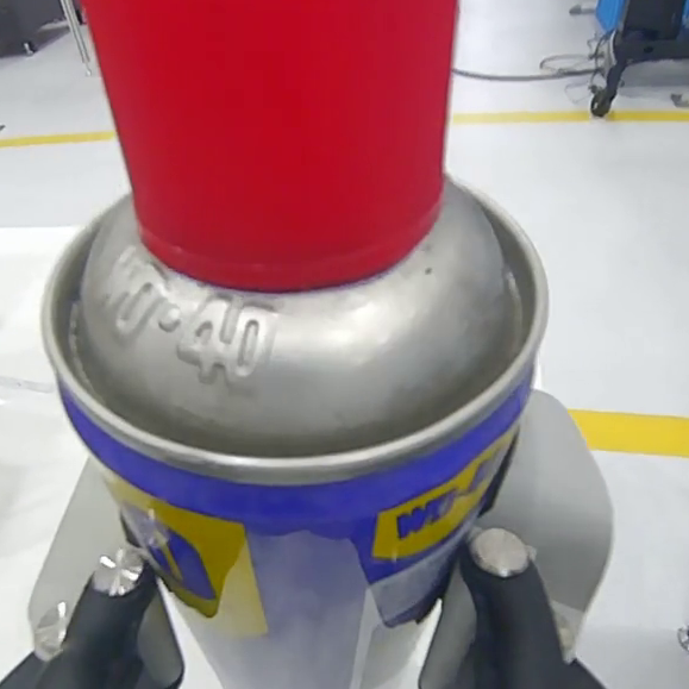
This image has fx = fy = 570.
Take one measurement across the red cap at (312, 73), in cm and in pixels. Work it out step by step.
Actual span: about 3.2 cm
Endpoints: (106, 86), (449, 66)
Span in pixels = sqrt((449 - 106)^2 + (86 - 66)^2) = 344 px
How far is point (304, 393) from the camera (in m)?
0.06
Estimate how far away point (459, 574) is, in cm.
8.8
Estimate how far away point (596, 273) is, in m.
1.43
